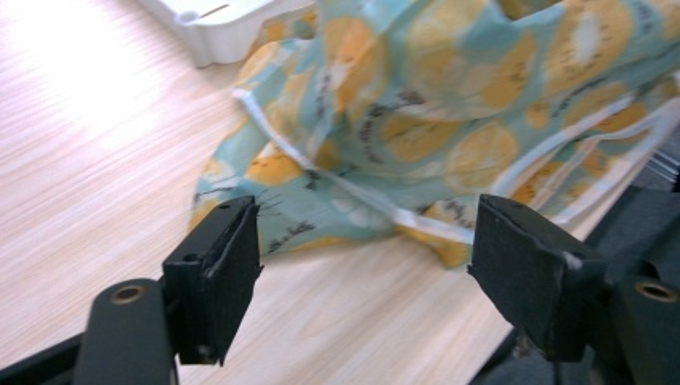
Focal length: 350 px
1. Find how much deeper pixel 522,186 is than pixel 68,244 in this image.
Just about 3 cm.
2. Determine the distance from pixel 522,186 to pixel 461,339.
Approximately 10 cm.
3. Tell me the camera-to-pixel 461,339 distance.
Its depth is about 17 cm.
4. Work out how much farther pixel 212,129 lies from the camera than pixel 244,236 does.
Roughly 14 cm farther from the camera.
